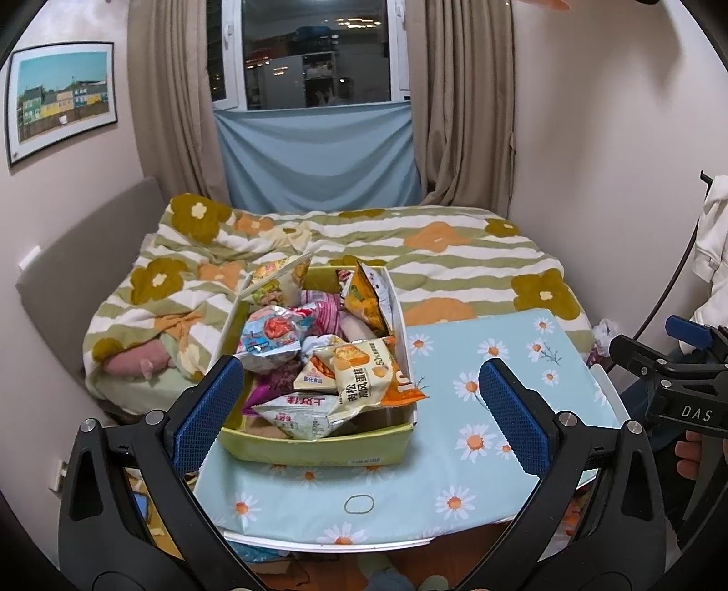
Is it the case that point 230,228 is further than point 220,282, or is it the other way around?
point 230,228

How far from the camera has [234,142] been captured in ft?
4.56

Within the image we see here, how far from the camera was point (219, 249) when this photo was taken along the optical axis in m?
1.11

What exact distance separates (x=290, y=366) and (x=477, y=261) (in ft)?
2.92

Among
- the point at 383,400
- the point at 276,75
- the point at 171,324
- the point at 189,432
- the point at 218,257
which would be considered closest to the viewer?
the point at 189,432

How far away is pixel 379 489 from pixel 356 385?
0.18 metres

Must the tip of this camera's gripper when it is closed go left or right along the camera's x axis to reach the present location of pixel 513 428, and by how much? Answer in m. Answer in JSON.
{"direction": "right", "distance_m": 0.052}

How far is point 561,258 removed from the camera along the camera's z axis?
1.10 metres

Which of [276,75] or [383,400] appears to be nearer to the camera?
[383,400]

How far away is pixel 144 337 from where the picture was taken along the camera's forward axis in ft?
2.15

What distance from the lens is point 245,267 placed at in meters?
1.07

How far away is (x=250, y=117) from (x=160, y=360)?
1.35m

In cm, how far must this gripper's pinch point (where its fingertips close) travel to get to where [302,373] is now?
21.5

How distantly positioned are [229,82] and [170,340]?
1409mm

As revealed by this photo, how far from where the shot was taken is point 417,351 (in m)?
0.49

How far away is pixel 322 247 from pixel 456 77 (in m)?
1.10

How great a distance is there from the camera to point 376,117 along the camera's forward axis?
55.60 inches

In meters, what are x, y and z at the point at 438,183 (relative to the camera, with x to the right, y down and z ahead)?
(0.408, -0.517, 1.415)

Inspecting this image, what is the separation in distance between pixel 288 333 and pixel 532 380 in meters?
0.41

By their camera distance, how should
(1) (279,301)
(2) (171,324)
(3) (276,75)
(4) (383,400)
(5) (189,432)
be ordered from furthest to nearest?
(3) (276,75) > (2) (171,324) > (1) (279,301) > (4) (383,400) > (5) (189,432)

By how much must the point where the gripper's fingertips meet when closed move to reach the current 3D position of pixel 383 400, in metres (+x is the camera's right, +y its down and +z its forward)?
(0.021, 0.089, 0.138)

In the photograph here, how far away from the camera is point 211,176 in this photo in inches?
51.71

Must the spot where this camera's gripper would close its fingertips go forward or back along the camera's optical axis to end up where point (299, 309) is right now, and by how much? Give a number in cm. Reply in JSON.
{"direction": "forward", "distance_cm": 26.8}

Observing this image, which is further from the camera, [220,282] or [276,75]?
[276,75]

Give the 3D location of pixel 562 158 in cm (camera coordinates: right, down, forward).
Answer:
(91.8, -55.6, 96.1)

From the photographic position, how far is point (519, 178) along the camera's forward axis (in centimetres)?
135.4

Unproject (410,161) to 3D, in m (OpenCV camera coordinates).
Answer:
(0.285, -0.715, 1.580)
